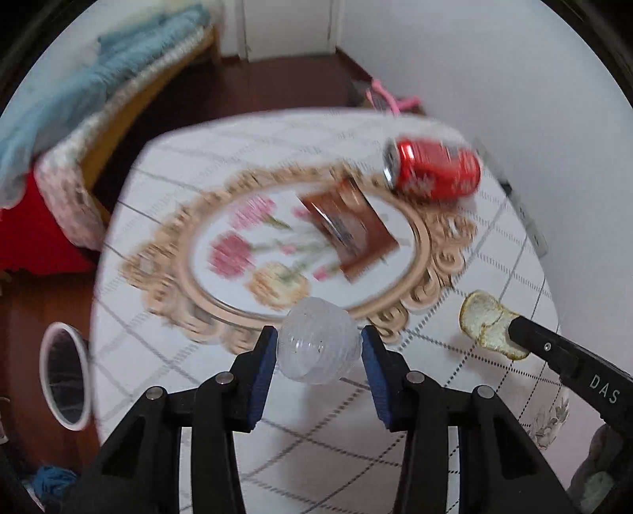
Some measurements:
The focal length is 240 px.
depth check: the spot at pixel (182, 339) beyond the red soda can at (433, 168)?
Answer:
no
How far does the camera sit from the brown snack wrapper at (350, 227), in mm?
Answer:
The camera is 202 millimeters from the brown snack wrapper at (350, 227).
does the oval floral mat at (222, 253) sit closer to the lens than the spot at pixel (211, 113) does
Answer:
yes
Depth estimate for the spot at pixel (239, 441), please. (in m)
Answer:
Roughly 0.145 meters.
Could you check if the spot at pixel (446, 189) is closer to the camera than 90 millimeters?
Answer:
no
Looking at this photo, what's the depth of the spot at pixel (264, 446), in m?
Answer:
0.145 meters or so.
